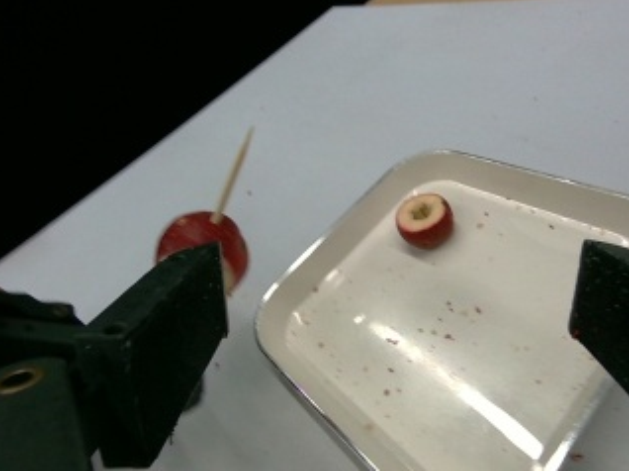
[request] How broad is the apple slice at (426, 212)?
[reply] 0.028m
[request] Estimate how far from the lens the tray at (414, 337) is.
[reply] 0.194m
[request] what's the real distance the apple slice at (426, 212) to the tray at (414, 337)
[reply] 0.067m
